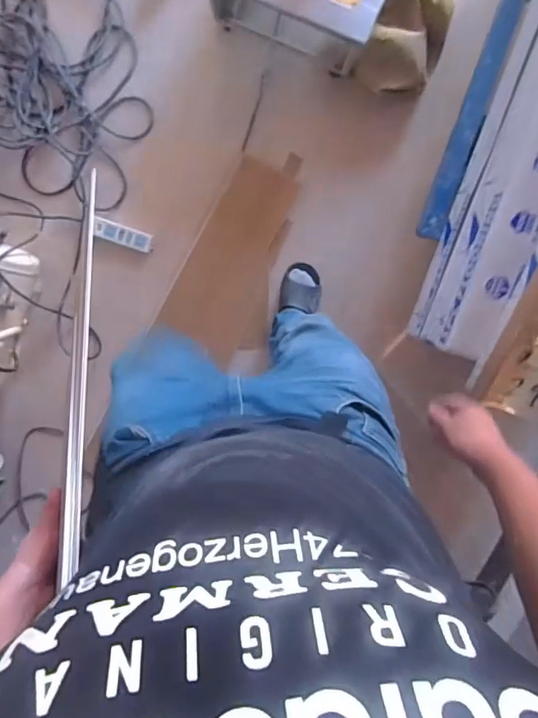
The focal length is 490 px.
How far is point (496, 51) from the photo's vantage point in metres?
1.10

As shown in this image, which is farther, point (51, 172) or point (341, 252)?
point (341, 252)

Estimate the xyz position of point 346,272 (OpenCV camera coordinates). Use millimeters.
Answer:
(245, -284, 1561)

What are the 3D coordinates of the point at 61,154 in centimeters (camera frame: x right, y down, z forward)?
(-60.2, -59.4, 132.9)

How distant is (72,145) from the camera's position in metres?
1.32

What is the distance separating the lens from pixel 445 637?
0.23 meters

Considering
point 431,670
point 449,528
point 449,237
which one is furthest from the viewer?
point 449,528

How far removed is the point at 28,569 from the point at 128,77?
4.203 ft

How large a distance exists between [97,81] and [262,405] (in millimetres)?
1175

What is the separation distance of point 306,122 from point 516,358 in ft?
3.04

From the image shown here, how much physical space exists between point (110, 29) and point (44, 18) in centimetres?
19.6

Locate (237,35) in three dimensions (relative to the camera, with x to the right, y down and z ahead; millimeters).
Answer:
(-87, -882, 1249)

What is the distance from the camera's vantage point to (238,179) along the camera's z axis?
1.50m

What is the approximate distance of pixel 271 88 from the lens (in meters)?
1.35

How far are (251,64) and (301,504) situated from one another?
4.331 ft

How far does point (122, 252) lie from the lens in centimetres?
139.9

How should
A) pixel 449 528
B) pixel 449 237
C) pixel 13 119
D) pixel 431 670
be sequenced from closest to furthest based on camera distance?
pixel 431 670, pixel 449 237, pixel 13 119, pixel 449 528

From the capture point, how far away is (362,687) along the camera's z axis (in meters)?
0.21

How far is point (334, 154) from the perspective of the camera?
146.4cm

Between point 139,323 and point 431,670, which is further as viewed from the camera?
point 139,323

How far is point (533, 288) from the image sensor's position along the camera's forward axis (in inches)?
35.62

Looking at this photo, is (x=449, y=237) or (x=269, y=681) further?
(x=449, y=237)

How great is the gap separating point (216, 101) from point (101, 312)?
702 mm
